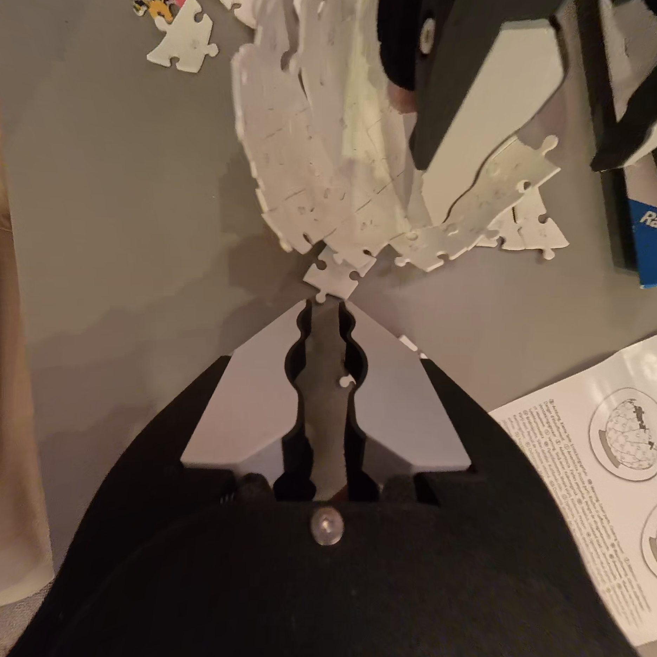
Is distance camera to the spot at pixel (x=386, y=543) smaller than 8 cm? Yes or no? Yes.
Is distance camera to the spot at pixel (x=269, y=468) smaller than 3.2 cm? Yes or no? No.
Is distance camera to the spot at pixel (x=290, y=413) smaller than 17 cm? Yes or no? Yes.
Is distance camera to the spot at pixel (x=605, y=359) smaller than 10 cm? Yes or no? No.
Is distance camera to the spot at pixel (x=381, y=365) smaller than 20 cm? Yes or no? Yes.
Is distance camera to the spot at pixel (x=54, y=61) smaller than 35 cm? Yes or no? Yes.
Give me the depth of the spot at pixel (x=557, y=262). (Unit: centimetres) 16.4 cm.
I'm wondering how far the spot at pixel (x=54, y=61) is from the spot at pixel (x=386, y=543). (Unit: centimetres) 25.9 cm.
